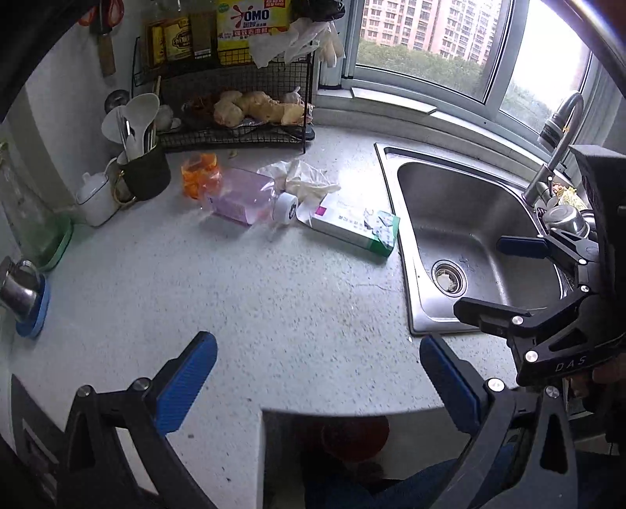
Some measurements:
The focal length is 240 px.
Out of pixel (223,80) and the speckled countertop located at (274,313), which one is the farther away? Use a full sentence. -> Comparing pixel (223,80) with the speckled countertop located at (274,313), the object at greater depth is pixel (223,80).
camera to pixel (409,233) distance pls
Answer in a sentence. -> The distance between the camera and pixel (409,233) comes out to 33.1 cm.
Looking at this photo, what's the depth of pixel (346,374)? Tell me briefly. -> In camera coordinates, pixel (346,374) has a depth of 21.8 cm.
